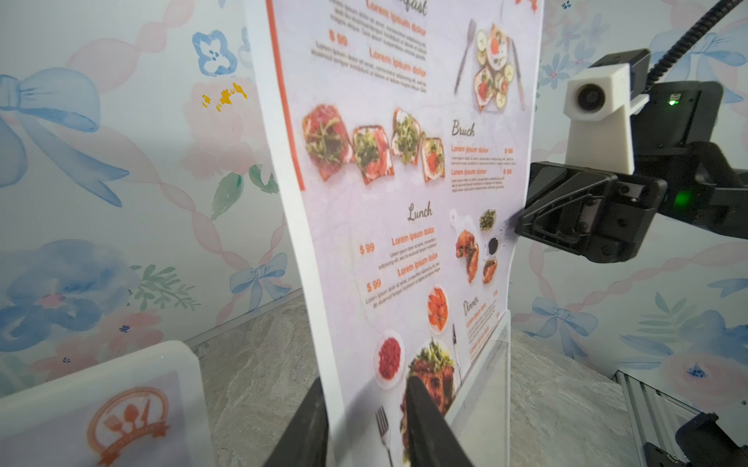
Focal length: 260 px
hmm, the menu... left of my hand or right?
Right
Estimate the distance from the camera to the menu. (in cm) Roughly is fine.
10 centimetres
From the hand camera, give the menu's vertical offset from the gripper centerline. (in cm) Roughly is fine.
9 centimetres up
